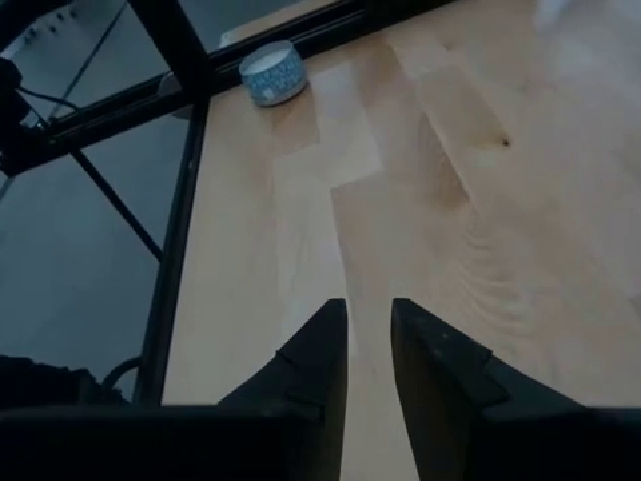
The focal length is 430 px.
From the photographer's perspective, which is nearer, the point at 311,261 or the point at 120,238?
the point at 311,261

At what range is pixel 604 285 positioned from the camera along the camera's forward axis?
0.205m

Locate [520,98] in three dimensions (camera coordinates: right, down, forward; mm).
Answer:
(147, -105, 316)

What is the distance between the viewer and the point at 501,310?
0.703ft

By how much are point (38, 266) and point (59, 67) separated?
2.675 meters

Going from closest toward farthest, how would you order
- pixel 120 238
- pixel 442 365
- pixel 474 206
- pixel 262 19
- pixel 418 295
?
pixel 442 365
pixel 418 295
pixel 474 206
pixel 262 19
pixel 120 238

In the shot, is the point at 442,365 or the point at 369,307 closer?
the point at 442,365

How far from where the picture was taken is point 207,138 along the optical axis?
0.443 m

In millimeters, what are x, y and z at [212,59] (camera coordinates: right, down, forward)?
(-126, -212, 509)

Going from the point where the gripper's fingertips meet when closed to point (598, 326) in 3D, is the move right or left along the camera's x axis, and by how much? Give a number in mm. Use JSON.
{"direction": "right", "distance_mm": 114}

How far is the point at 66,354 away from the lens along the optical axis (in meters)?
1.471

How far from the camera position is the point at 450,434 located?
0.219ft

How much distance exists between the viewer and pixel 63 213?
7.080 ft

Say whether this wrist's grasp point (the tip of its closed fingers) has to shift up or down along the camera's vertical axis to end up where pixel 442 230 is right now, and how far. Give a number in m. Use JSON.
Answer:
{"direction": "up", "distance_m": 0.025}

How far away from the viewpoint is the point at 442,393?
0.227 feet

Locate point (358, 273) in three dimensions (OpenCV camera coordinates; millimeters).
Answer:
(23, 20, 262)

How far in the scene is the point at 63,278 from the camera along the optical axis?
1777 mm

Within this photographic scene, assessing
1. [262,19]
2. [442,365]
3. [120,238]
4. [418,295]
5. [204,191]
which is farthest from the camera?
[120,238]

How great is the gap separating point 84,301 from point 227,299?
158.6cm

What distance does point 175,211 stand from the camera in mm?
374

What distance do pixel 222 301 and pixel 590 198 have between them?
0.230 m

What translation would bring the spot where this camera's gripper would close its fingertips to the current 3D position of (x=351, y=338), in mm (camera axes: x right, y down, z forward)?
(4, 34, 125)

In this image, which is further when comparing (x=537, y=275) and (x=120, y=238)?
(x=120, y=238)

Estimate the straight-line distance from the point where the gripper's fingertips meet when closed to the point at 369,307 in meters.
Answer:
0.136

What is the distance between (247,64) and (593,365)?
390 mm

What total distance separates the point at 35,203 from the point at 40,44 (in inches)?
124.24

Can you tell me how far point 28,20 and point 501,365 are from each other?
64.4 cm
